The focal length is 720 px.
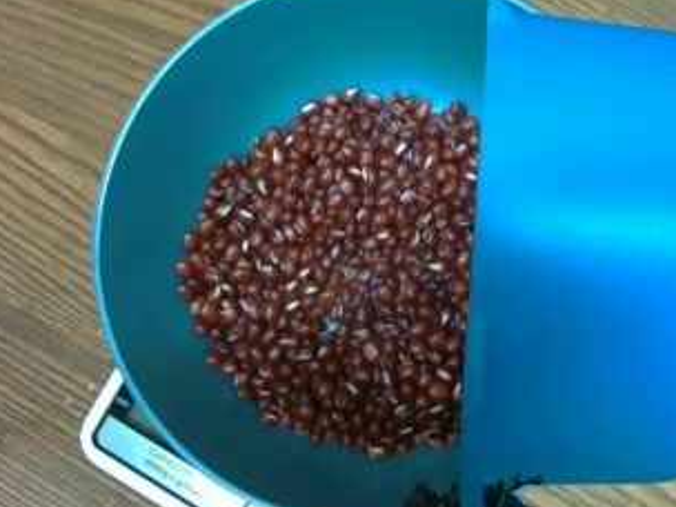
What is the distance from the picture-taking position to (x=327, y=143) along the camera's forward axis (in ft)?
0.87

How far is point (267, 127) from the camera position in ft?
0.89

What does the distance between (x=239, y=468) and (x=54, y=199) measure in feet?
0.58

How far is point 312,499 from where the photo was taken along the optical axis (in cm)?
21.2

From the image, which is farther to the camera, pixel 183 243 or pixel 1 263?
pixel 1 263

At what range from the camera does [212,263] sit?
0.26m

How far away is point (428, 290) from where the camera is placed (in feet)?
0.85

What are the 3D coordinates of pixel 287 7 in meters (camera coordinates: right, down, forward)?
(-0.014, -0.077, 0.233)

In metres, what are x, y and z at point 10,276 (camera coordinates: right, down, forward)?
(-0.135, 0.010, 0.337)

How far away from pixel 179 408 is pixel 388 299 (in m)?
0.08

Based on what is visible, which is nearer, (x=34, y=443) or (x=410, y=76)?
(x=410, y=76)

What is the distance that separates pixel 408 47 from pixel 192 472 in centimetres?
18.3

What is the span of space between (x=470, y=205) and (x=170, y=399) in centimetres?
11.9

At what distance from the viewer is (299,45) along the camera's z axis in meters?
0.25

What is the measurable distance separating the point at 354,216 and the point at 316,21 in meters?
0.07

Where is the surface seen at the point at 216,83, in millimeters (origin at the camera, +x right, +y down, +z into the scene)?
(-37, -55, 246)

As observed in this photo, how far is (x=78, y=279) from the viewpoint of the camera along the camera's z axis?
0.33 meters

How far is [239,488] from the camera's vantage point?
0.682 ft

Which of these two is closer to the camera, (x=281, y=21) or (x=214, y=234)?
(x=281, y=21)

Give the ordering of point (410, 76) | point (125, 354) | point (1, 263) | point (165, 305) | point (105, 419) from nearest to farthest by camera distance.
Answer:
point (125, 354) < point (165, 305) < point (410, 76) < point (105, 419) < point (1, 263)

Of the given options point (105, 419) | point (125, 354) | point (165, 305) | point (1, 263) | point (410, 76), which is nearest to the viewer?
point (125, 354)

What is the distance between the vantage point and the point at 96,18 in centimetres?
34.8

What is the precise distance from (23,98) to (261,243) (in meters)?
0.15
